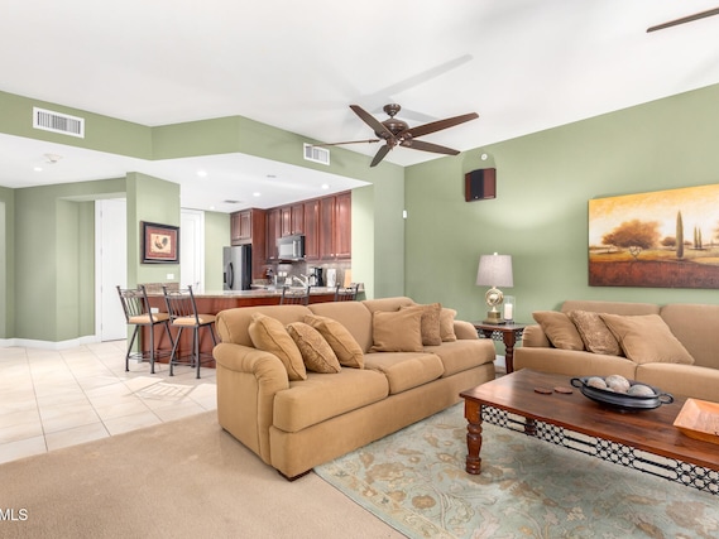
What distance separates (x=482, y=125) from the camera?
14.5 feet

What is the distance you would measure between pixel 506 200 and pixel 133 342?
5142 millimetres

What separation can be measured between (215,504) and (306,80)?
3.19 metres

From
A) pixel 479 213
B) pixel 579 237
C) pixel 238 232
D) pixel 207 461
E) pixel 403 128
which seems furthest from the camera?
pixel 238 232

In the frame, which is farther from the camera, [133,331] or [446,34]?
[133,331]

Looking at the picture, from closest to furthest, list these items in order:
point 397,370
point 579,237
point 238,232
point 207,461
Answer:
point 207,461 → point 397,370 → point 579,237 → point 238,232

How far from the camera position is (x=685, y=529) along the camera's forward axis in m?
1.81

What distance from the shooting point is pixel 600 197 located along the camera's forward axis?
419 cm

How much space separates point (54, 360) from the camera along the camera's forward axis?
16.5 feet

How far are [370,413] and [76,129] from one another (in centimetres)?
402

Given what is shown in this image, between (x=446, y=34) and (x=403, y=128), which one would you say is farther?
(x=403, y=128)

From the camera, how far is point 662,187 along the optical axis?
3.85 meters

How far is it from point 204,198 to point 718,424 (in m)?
6.88

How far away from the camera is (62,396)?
11.7 ft

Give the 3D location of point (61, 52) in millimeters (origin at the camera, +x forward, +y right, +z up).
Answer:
(2808, -2262, 1647)

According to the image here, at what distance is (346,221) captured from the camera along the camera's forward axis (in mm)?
6196

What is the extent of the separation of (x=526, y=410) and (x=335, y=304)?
1800mm

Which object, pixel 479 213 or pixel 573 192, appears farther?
pixel 479 213

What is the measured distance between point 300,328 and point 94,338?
5.48m

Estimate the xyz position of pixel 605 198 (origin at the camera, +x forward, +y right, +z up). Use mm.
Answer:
(4122, 2555, 737)

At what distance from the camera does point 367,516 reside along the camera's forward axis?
1.86 m

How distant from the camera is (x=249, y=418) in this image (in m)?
2.40

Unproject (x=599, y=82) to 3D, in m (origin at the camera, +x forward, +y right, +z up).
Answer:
(3.50, 2.12, 1.66)
